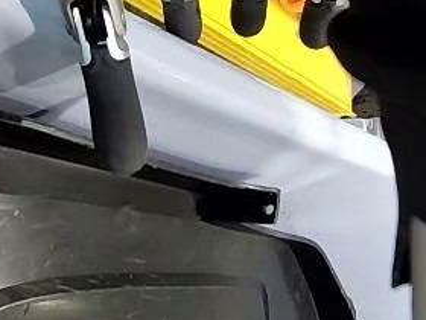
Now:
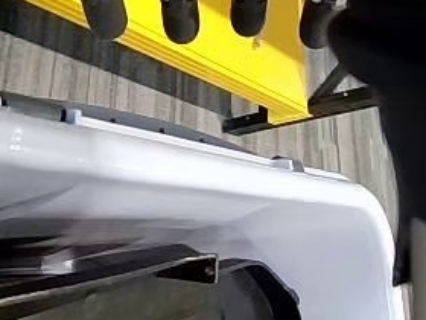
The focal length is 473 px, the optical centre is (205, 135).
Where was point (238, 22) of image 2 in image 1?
on the gripper
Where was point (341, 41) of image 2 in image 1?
on the gripper
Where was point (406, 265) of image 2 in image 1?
on the gripper
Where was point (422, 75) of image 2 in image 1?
on the gripper
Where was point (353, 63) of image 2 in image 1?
on the gripper
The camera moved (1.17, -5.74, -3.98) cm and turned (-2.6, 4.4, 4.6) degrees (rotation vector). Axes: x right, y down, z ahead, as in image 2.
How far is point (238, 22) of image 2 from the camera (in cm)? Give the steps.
Match in image 1: it moves with the camera, so can't triangulate
Depth by eye ≈ 18.5 cm
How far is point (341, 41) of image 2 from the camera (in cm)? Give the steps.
Match in image 1: it moves with the camera, so can't triangulate
Depth by eye ≈ 6.5 cm
